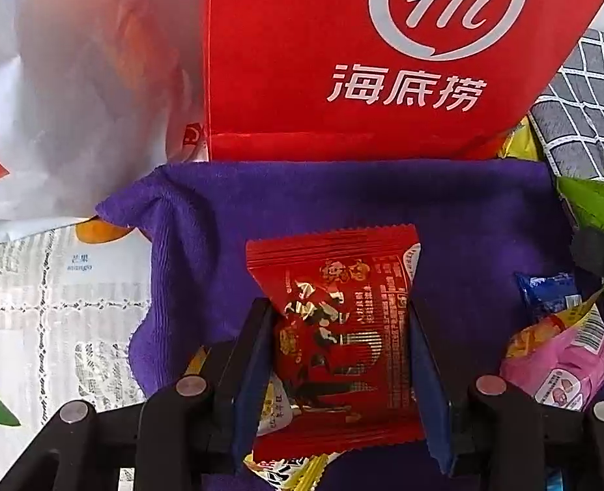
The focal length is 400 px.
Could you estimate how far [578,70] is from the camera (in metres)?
0.303

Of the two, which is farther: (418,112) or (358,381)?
(418,112)

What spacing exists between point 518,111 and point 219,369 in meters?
0.257

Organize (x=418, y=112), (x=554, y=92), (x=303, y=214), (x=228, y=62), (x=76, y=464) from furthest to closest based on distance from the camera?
(x=554, y=92), (x=303, y=214), (x=418, y=112), (x=228, y=62), (x=76, y=464)

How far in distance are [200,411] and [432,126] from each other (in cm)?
22.3

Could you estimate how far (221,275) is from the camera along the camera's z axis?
230mm

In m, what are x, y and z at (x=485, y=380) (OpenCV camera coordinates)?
(0.039, 0.030, 0.077)

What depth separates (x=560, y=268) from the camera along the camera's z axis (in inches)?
10.25

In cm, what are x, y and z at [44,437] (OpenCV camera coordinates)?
(-5.3, 4.0, 6.2)

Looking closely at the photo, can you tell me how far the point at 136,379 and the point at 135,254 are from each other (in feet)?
0.260

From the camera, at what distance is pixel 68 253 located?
0.222m

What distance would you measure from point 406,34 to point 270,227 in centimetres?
13.8

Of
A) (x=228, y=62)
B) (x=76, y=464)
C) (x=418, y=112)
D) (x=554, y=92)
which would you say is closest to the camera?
(x=76, y=464)

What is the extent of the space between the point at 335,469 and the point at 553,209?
24.8cm

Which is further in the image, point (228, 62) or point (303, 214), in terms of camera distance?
point (303, 214)

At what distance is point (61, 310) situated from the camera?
205mm

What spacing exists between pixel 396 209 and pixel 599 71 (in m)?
0.298

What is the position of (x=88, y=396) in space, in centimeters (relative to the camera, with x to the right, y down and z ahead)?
(-11.8, 8.4, 18.6)

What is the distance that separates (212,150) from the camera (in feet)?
0.759

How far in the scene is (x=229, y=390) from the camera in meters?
0.080

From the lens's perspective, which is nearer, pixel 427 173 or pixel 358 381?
pixel 358 381

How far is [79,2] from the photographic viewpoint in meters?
0.124

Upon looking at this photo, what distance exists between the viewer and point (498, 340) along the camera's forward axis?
0.234 meters
